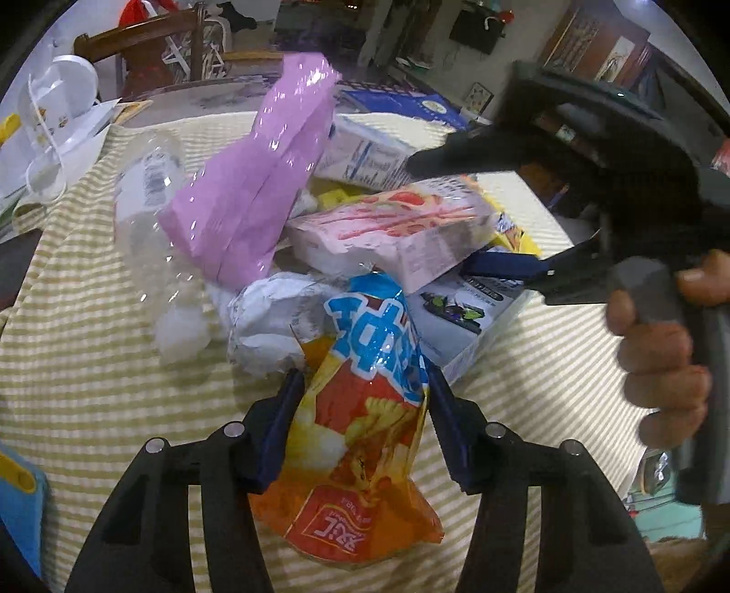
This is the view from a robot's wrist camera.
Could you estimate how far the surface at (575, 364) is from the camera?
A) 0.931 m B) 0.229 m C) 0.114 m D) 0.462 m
B) 0.229 m
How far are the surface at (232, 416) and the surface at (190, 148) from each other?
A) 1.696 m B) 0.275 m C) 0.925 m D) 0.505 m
B) 0.275 m
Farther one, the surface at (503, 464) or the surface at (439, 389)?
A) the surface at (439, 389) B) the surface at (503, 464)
A) the surface at (439, 389)
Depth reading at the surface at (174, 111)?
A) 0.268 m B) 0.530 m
A) 0.268 m
